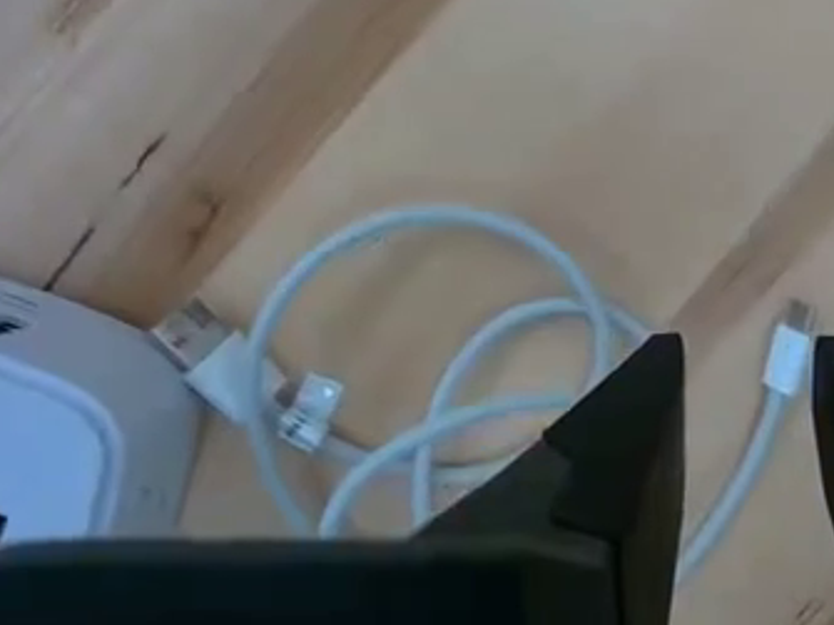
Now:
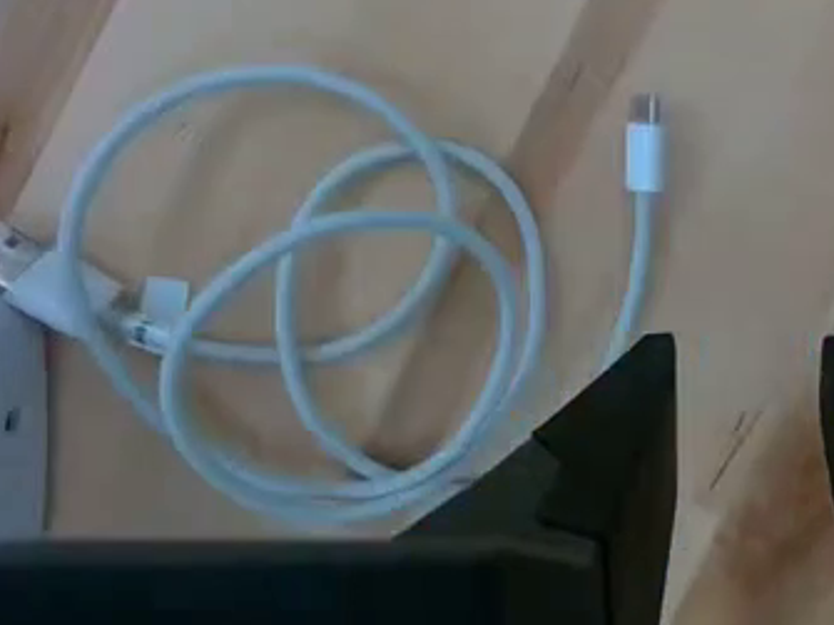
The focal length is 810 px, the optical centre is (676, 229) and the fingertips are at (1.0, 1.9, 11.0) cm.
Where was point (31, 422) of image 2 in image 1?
[172, 501]
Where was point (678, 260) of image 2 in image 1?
[794, 442]
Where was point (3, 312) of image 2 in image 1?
[182, 392]
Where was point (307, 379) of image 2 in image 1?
[432, 497]
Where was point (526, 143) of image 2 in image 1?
[682, 320]
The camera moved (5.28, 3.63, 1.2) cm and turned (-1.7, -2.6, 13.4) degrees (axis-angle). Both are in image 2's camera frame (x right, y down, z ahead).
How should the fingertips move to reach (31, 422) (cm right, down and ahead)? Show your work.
Same point in image 1: (172, 501)
Lens distortion: small
Without the rotation = (172, 501) rotated by (1.7, 2.6, -13.4) degrees = (297, 569)
Parallax in x = 297 − 31 = 266 px
Pixels from centre = 297 − 676 = -379 px
Depth = (focal length × move right − pixels from centre × move ahead) / parallax = (810 × 5.28 − (-379) × 1.2) / 266 = (4276.8 − (-454.8)) / 266 = 4731.6 / 266 = 17.8 cm
Right of the camera ≈ -14.4 cm
Down from the camera ≈ 4.3 cm
Offset = (right, down, depth) − fingertips = (-14.4, 4.3, 17.8) − (1.0, 1.9, 11.0) = (-15.4, 2.4, 6.8) cm
Between the fingers? no
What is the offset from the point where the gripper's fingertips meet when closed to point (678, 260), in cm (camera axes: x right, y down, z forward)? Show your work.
Same point in image 1: (794, 442)
Lens distortion: small
Without the rotation = (794, 442) rotated by (1.7, 2.6, -13.4) degrees = (874, 381)
Parallax in x = 874 − 678 = 196 px
Pixels from centre = 874 − 676 = 198 px
Depth = (focal length × move right − pixels from centre × move ahead) / parallax = (810 × 5.28 − 198 × 1.2) / 196 = (4276.8 − 237.6) / 196 = 4039.2 / 196 = 20.6 cm
Right of the camera = (x − centre x) × depth / focal length = (678 − 676) × 20.6 / 810 = 0.1 cm
Down from the camera = (y − centre y) × depth / focal length = (260 − 229) × 20.6 / 810 = 0.8 cm
Offset = (right, down, depth) − fingertips = (0.1, 0.8, 20.6) − (1.0, 1.9, 11.0) = (-0.9, -1.1, 9.6) cm
Between the fingers? no
